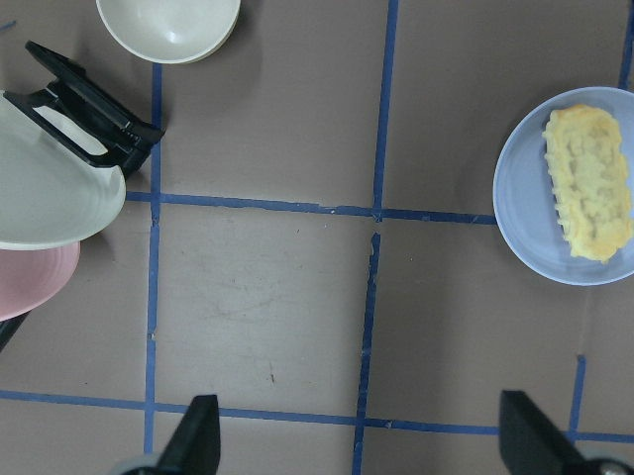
In the left-right direction, the bread seen at (x=581, y=134) is displaced from the claw by two hundred thirty-four millimetres to the right.
In the gripper's frame, the bread seen at (x=581, y=134) sits relative to its pointing line, up or down, at one hundred twenty-five millimetres up.
The gripper's remaining advance to be level with the bread seen at (x=581, y=134) is two hundred ninety-two millimetres.
